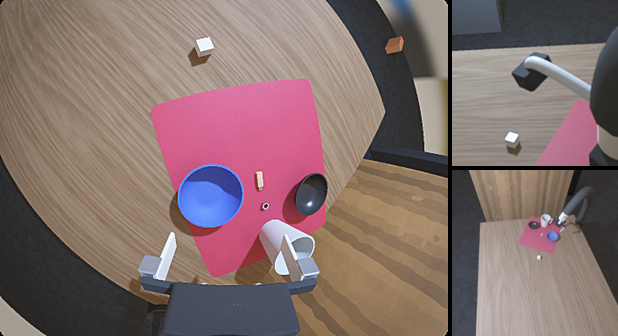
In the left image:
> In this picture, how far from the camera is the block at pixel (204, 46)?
Approximately 22.0 cm
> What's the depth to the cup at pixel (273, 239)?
Approximately 27.4 cm
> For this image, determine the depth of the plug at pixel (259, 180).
Approximately 30.1 cm
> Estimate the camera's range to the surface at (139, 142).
Approximately 24.5 cm
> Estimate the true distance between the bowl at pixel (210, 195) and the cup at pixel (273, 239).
Approximately 13.5 cm
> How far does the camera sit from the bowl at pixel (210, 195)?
Approximately 28.5 cm
